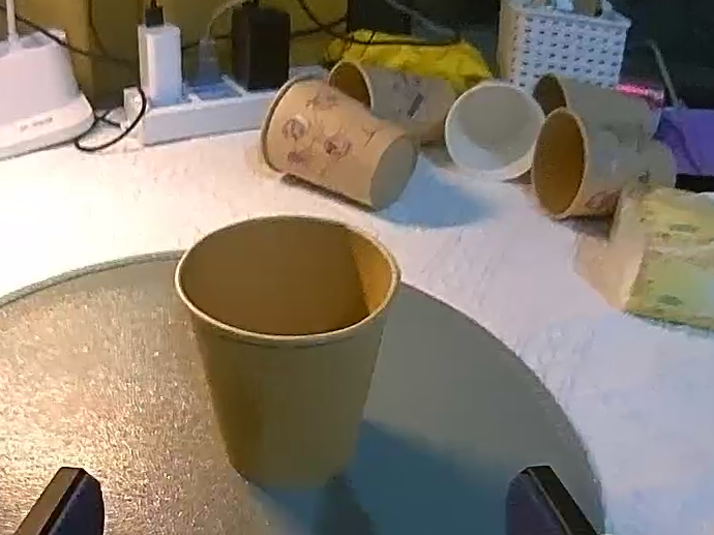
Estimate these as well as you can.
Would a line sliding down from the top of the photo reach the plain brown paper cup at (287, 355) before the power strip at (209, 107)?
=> no
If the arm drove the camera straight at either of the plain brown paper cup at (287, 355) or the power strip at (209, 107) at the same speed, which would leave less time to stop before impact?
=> the plain brown paper cup
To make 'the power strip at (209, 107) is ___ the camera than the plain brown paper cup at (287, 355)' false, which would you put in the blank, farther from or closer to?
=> closer to
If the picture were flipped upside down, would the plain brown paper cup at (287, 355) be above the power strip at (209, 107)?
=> yes
